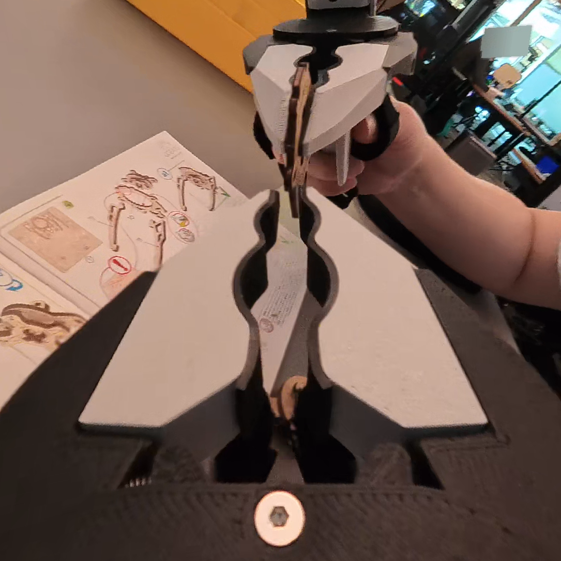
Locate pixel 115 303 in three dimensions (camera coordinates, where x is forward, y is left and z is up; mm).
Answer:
(89, 34, -4)

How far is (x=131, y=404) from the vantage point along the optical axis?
72 mm

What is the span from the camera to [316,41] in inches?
8.40

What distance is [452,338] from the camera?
0.080m

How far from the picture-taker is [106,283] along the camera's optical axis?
186 mm

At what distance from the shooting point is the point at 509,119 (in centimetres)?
400.9

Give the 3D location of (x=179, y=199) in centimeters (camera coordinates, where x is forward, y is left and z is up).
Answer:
(25.2, 6.1, 5.2)

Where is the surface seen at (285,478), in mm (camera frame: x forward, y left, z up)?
(189, -3, -81)

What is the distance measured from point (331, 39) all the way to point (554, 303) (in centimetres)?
35.1

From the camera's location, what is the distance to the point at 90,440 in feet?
0.221

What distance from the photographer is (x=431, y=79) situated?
1.808 m

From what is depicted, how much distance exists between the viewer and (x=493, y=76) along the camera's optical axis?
458.7 cm

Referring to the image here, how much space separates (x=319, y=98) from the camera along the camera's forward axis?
0.485 feet
